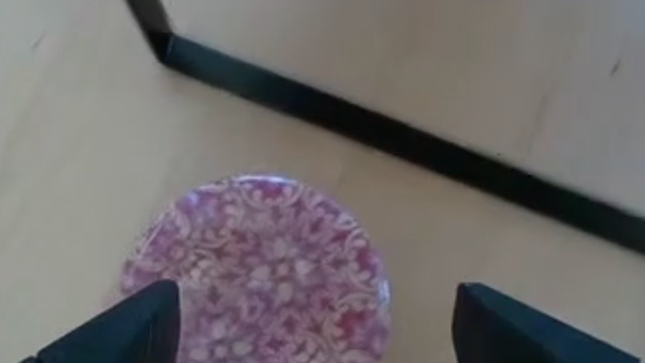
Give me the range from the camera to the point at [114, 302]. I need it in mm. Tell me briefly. Approximately 176 millimeters.
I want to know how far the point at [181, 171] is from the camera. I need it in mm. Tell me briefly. Estimated at 184 millimeters.
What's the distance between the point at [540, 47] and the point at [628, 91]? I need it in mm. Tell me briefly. Around 29 millimeters.
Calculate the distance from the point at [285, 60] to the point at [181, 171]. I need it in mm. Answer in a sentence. It comes to 47 millimeters.
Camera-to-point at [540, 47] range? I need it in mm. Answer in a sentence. The depth is 197 millimeters.
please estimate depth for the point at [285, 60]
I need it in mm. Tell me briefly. Depth: 192 millimeters.
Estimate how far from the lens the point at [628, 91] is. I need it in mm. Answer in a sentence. It's roughly 196 millimeters from the lens.
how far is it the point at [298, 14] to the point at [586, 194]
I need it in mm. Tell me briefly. Looks like 101 millimeters.
